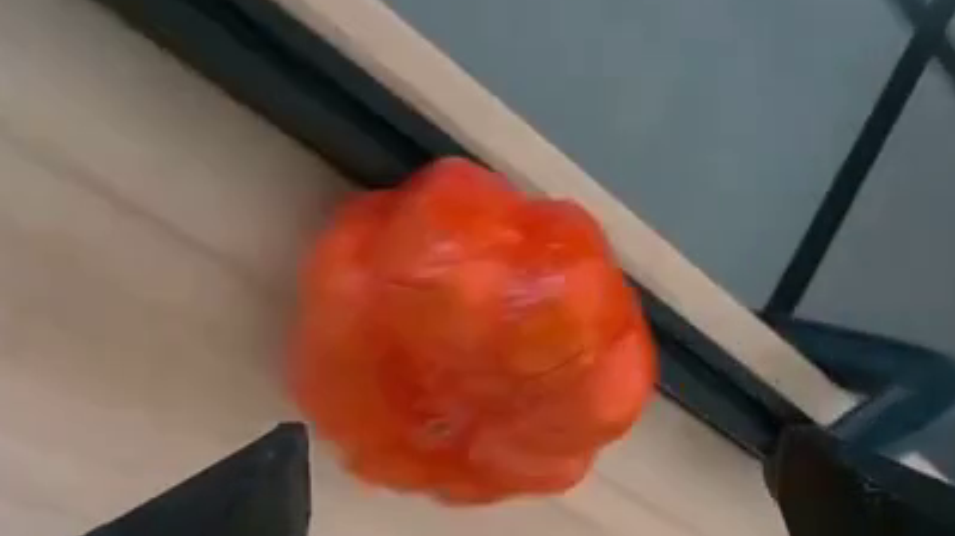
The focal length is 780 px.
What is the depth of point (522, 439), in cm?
16.1
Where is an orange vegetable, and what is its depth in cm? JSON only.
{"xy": [475, 364], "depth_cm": 15.5}
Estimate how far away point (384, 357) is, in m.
0.16
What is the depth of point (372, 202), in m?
0.17
